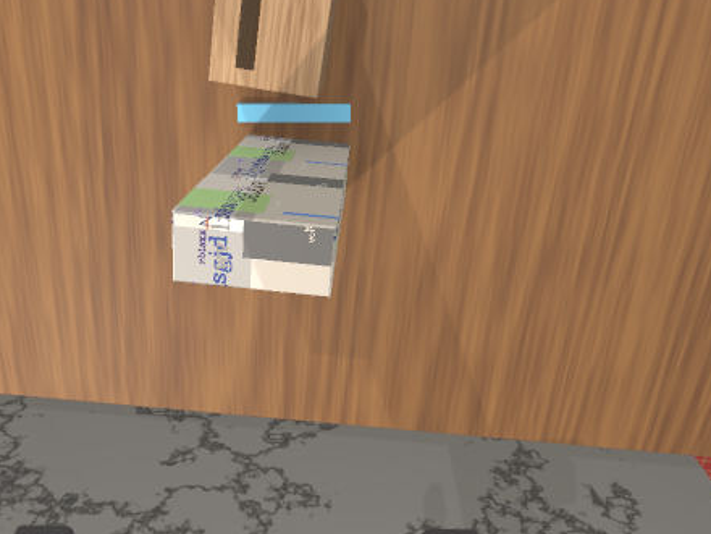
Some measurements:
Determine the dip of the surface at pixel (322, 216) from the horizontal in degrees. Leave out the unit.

90

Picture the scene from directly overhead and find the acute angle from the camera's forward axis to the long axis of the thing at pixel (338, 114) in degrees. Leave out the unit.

88

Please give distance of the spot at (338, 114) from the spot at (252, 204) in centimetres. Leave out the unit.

13

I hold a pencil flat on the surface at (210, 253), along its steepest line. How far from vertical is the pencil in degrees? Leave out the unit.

90

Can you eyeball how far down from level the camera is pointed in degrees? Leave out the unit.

68

